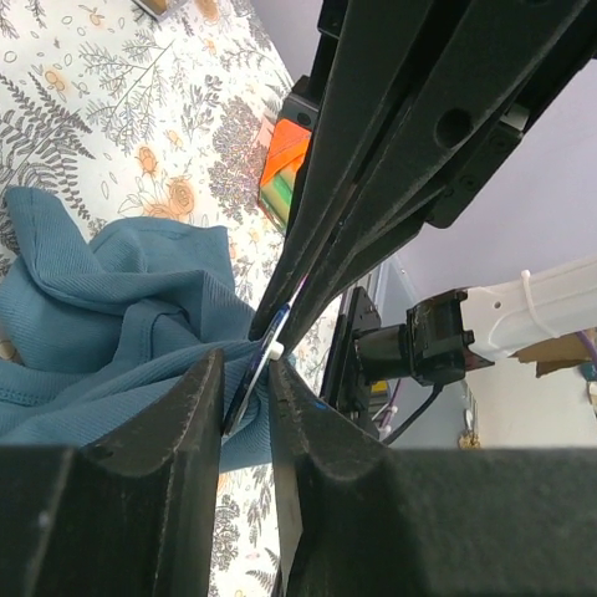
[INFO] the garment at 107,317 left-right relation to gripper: left
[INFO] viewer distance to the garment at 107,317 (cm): 27.1
